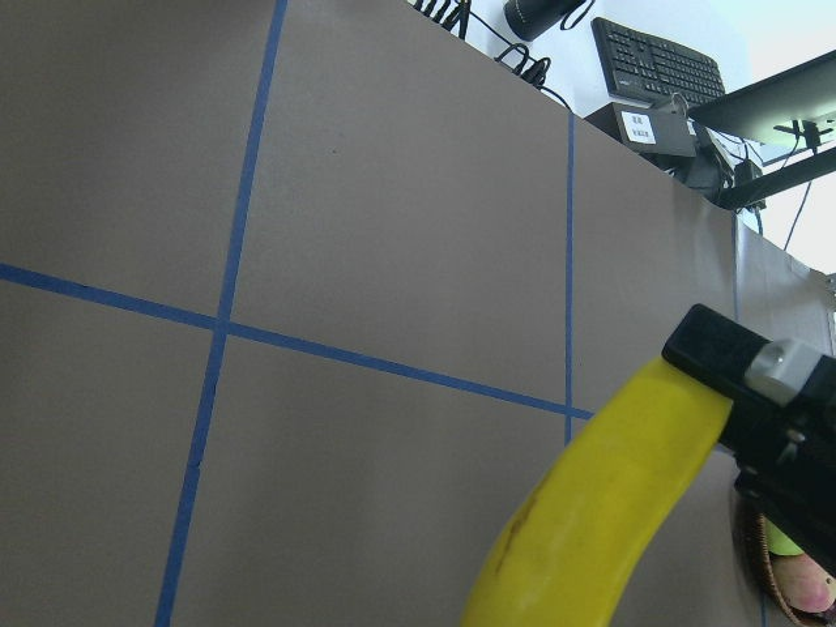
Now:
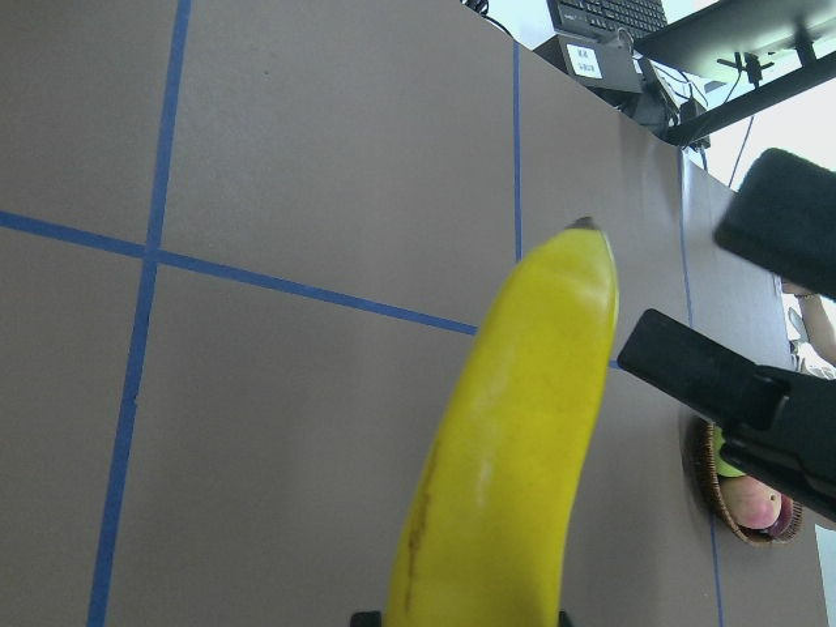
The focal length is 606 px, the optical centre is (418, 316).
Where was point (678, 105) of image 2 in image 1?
[733, 166]
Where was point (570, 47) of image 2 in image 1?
[624, 114]
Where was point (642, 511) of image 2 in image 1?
[688, 589]
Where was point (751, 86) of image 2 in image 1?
[809, 152]
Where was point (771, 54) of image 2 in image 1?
[830, 121]
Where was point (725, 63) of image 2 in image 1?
[783, 129]
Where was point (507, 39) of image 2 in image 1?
[564, 112]
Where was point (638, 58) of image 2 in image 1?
[692, 121]
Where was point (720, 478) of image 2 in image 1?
[772, 557]
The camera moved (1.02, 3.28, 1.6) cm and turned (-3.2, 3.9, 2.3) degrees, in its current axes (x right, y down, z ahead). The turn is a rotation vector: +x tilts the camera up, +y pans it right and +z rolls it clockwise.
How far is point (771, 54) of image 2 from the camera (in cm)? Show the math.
In image 1: (830, 121)
Lens distortion: small
Corrected for the turn = (830, 121) rotated by (3.2, -3.9, -2.3) degrees = (771, 77)
Disparity in y = 77 − 54 = 23 px
Pixels from centre = 77 − 316 = -239 px
Depth = (focal length × move down − pixels from centre × move ahead) / disparity = (606 × 3.28 − (-239) × 1.6) / 23 = (1987.68 − (-382.4)) / 23 = 2370.08 / 23 = 103.0 cm
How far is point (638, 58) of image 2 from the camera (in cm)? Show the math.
In image 1: (692, 121)
Lens distortion: small
Corrected for the turn = (692, 121) rotated by (3.2, -3.9, -2.3) degrees = (640, 79)
Disparity in y = 79 − 58 = 21 px
Pixels from centre = 79 − 316 = -237 px
Depth = (focal length × move down − pixels from centre × move ahead) / disparity = (606 × 3.28 − (-237) × 1.6) / 21 = (1987.68 − (-379.2)) / 21 = 2366.88 / 21 = 112.7 cm
